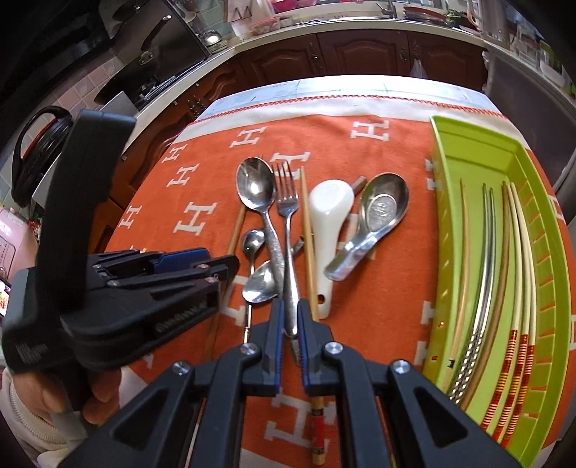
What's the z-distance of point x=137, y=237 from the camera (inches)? 10.4 in
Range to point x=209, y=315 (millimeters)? 101 mm
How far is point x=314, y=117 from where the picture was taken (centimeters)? 27.0 cm
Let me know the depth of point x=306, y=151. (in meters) 0.237 m
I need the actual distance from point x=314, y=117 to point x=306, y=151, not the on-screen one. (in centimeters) 8.1 cm
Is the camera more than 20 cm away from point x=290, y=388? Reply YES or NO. NO
